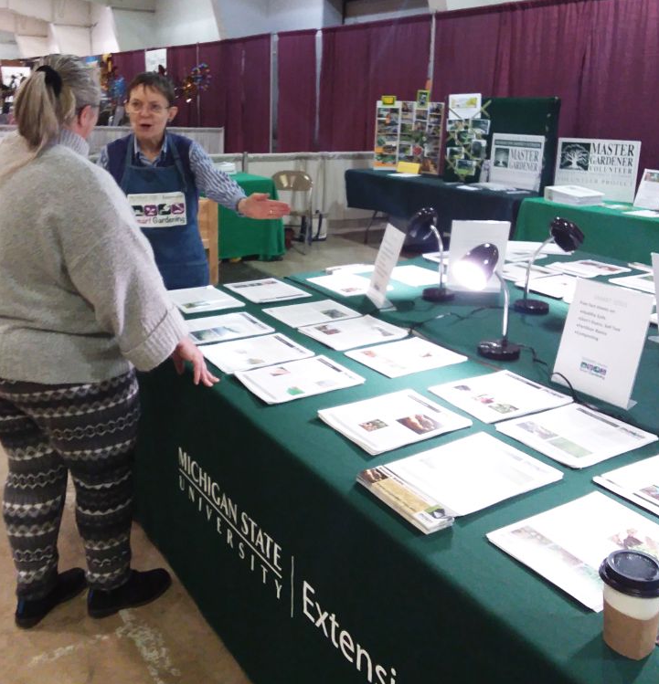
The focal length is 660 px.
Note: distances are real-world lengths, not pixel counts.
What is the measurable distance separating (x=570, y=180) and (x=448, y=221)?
0.94 metres

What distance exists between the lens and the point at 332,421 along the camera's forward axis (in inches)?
50.4

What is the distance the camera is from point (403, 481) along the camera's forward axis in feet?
3.52

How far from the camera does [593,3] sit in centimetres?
504

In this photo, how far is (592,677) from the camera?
0.72 meters

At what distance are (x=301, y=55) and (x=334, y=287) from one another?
21.7 ft

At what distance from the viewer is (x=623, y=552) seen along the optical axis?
75cm

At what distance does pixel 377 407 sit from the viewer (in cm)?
135

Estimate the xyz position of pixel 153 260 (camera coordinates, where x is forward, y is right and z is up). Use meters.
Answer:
(1.37, -0.37, 0.17)

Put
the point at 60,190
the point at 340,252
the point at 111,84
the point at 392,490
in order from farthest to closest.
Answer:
the point at 111,84 > the point at 340,252 > the point at 60,190 > the point at 392,490

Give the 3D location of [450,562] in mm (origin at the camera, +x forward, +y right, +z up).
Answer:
(897, 164, -301)

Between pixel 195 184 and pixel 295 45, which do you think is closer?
pixel 195 184

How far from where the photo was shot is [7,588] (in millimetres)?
1865

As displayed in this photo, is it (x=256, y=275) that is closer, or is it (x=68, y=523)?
(x=68, y=523)

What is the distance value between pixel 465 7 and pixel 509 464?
6.08 metres

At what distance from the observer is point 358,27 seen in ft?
23.8

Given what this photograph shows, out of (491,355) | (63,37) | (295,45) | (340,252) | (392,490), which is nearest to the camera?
(392,490)

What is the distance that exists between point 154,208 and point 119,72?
10.7 m

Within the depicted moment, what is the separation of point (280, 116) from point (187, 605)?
7609 mm

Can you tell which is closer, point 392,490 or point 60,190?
point 392,490

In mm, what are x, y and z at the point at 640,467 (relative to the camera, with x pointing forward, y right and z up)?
(1154, 543, -219)

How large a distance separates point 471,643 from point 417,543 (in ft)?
0.49

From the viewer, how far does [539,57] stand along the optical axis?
5.53m
